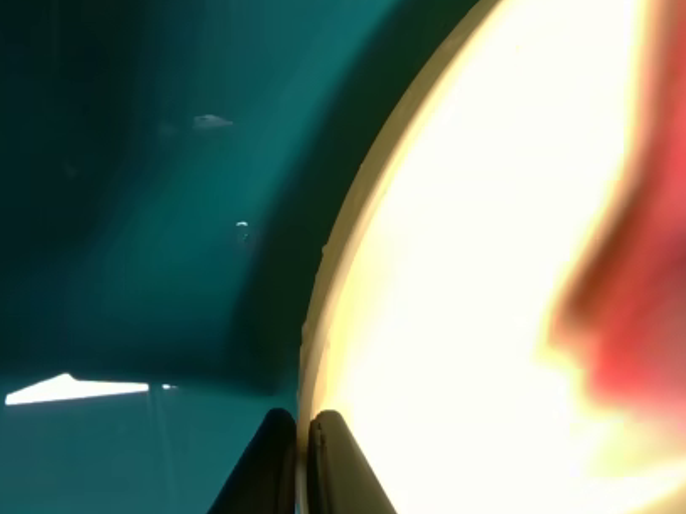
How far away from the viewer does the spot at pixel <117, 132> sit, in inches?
Depth: 3.0 in.

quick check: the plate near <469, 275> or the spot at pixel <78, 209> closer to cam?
The spot at pixel <78, 209>, I think.

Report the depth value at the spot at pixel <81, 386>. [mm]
90 mm, roughly.

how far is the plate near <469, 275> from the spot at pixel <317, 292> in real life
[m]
Just about 0.032 m.

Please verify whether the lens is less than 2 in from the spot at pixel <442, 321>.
no

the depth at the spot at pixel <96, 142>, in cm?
Depth: 7.5 cm.

